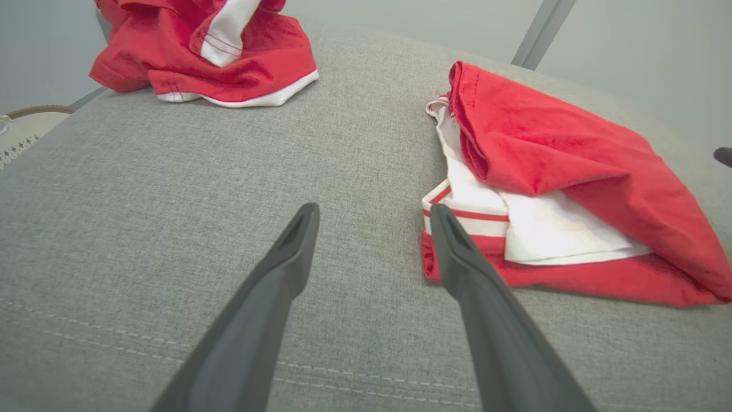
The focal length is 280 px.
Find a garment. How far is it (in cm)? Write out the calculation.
Pixel: (219, 50)
Opposite edges: (100, 53), (311, 53)
Size in the image = 311 - 100 = 211 px
Real size ≈ 16.4 cm
Distance = focal length × real size / size in the image = 280 × 16.4 / 211 = 21.8 cm
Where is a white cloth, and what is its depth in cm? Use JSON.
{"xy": [557, 235], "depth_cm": 16.5}
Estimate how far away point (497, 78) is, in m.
0.22
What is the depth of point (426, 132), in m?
0.24
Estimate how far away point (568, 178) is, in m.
0.17
